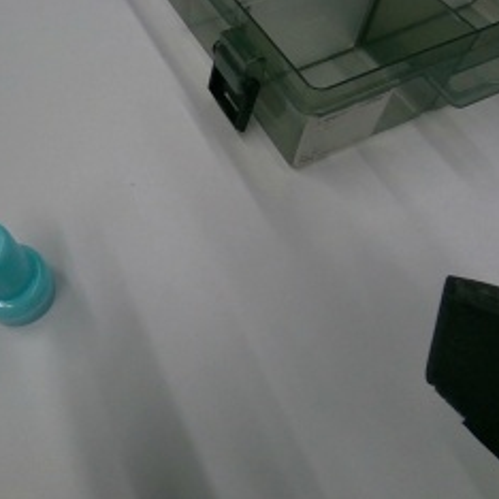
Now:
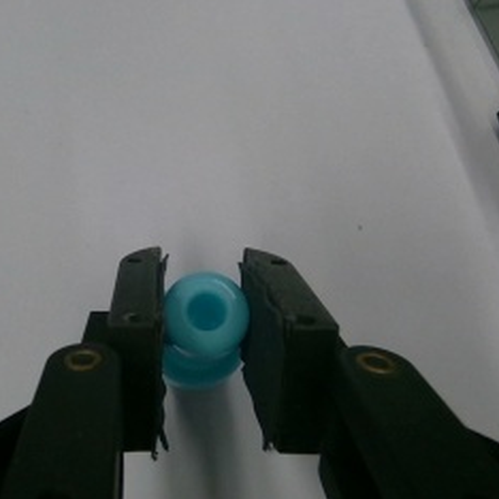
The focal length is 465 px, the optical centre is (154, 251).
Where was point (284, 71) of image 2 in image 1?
[66, 94]
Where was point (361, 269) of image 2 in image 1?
[137, 211]
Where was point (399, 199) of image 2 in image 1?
[157, 159]
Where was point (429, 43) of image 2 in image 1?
[165, 54]
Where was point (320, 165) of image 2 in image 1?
[100, 150]
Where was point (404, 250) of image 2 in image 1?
[165, 191]
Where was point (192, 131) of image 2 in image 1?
[5, 149]
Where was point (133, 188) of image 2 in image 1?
out of view
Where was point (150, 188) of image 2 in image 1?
out of view
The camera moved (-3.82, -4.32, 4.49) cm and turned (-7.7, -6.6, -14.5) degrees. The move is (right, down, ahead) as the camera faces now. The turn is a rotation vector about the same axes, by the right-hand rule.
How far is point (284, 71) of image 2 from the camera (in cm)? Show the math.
In image 1: (66, 94)
Lens distortion: small
With the camera's turn undone = (66, 94) rotated by (7.7, 6.6, 14.5) degrees = (169, 12)
Shift in x = 169 − 284 = -115 px
Pixels from centre = 169 − 154 = 15 px
Depth = (focal length × move right − pixels from centre × move ahead) ÷ shift = (465 × (-3.82) − 15 × 4.49) ÷ (-115) = (-1776.3 − 67.35) ÷ (-115) = -1843.65 ÷ (-115) = 16.0 cm
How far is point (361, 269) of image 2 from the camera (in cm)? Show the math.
In image 1: (137, 211)
Lens distortion: small
With the camera's turn undone = (137, 211) rotated by (7.7, 6.6, 14.5) degrees = (209, 151)
Shift in x = 209 − 361 = -152 px
Pixels from centre = 209 − 154 = 55 px
Depth = (focal length × move right − pixels from centre × move ahead) ÷ shift = (465 × (-3.82) − 55 × 4.49) ÷ (-152) = (-1776.3 − 246.95) ÷ (-152) = -2023.25 ÷ (-152) = 13.3 cm
